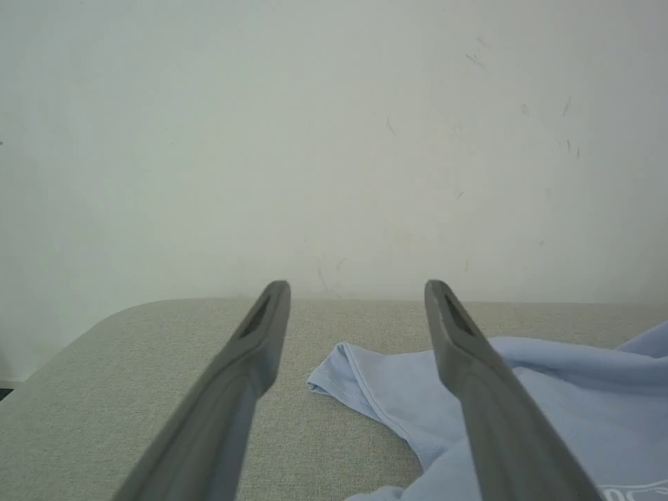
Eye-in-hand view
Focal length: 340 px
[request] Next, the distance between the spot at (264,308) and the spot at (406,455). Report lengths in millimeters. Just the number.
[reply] 209
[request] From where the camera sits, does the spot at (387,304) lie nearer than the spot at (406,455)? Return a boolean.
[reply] false
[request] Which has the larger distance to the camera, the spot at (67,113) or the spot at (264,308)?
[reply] spot at (67,113)
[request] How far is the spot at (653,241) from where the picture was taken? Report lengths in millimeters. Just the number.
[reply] 540
